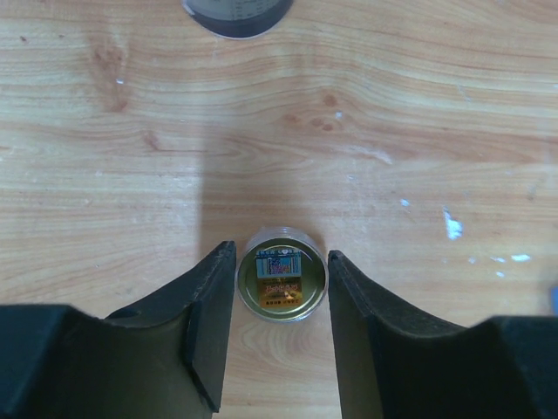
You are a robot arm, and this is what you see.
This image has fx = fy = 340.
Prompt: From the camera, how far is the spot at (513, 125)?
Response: I'd say 6.2 inches.

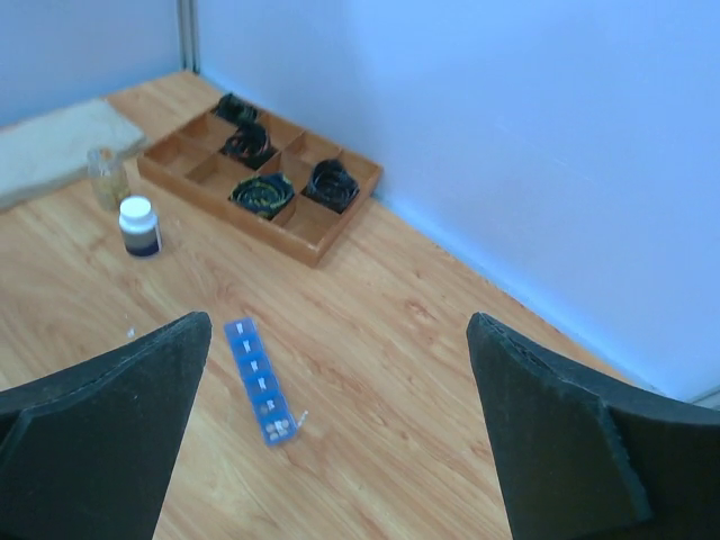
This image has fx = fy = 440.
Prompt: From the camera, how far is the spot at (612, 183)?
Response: I'd say 23.8 inches.

